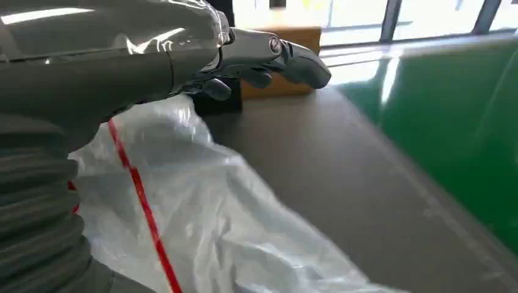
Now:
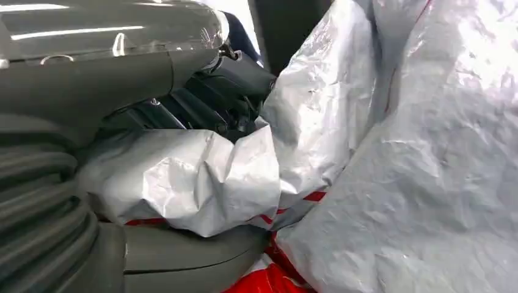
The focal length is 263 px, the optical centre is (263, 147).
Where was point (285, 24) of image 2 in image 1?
out of view
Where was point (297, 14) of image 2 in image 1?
out of view
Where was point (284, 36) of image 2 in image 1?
out of view
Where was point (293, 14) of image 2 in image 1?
out of view
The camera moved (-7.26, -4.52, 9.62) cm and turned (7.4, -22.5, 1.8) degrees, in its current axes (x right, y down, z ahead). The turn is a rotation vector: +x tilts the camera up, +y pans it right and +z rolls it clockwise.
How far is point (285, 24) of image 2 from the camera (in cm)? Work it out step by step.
Same point in image 1: out of view, so can't triangulate
Depth ≈ 20.2 cm
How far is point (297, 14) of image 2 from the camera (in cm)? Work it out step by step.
Same point in image 1: out of view, so can't triangulate
Depth ≈ 19.7 cm
